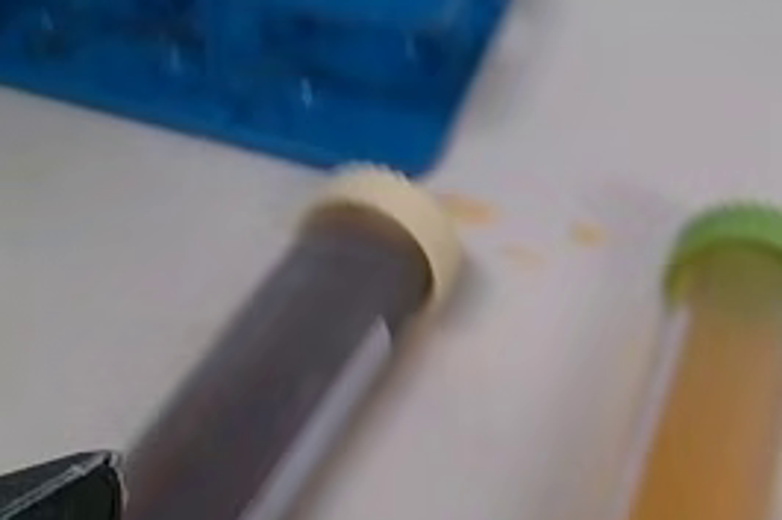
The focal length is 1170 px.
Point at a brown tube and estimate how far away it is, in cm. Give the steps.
Pixel: (271, 436)
Edge pixels: (183, 378), (312, 475)
Apparent span = sqrt((312 - 183)**2 + (475 - 378)**2) = 161 px
Actual span ~ 3.0 cm
Depth = focal length * actual span / apparent span = 1170 * 3.0 / 161 = 21.8 cm
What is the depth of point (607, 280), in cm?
26.5
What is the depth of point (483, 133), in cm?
29.8
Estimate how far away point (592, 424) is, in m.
0.24
